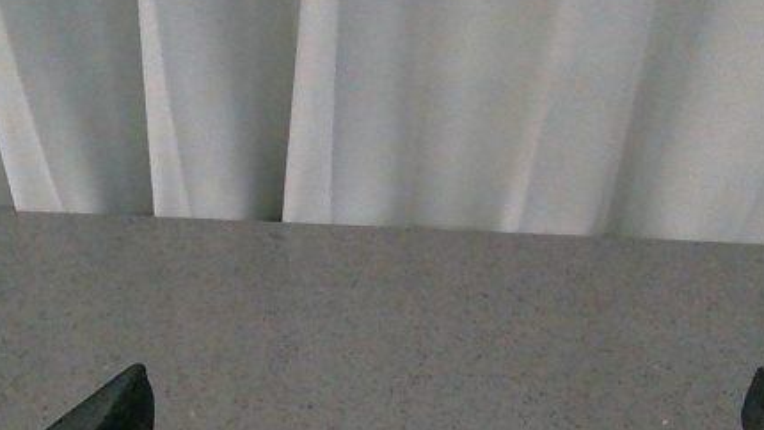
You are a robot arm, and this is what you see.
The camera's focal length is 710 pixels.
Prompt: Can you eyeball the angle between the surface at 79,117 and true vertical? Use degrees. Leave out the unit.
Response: 5

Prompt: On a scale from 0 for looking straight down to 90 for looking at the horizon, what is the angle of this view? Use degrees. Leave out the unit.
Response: 61

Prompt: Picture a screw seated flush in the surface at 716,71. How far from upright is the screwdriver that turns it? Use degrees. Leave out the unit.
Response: 85

